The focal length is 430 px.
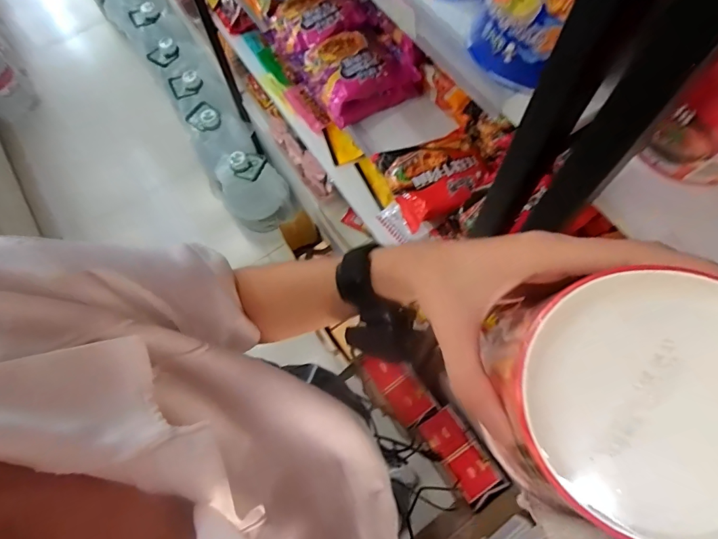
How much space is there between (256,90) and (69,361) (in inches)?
63.09

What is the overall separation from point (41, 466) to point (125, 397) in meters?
0.04

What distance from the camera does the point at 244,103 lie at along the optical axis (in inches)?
65.61

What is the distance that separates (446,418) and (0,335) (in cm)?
124.5

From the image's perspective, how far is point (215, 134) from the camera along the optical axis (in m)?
1.65

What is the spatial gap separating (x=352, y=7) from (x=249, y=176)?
865 millimetres

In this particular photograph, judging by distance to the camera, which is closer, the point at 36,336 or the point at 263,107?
the point at 36,336

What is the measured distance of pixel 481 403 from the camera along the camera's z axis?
21.0 centimetres

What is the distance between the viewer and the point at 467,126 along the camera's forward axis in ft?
2.31

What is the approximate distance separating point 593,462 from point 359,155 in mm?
1008

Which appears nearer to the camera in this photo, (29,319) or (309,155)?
(29,319)

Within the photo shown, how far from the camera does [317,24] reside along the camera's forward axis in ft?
2.50

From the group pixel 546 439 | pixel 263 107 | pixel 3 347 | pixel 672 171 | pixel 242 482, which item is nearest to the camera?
pixel 546 439

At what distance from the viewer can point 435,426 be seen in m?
1.29

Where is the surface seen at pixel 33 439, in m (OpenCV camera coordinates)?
(-0.145, 0.076, 0.191)

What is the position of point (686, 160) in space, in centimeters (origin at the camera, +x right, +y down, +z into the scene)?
(24.6, -8.2, 32.2)

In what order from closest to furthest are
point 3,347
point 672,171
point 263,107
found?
1. point 3,347
2. point 672,171
3. point 263,107

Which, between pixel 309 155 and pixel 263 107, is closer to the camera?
pixel 309 155

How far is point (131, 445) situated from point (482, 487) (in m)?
1.20

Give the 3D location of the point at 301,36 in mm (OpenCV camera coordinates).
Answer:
(-102, -415, 761)

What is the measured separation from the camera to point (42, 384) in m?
0.21

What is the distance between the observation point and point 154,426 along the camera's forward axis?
21.7cm

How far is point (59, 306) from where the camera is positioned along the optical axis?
0.23 metres
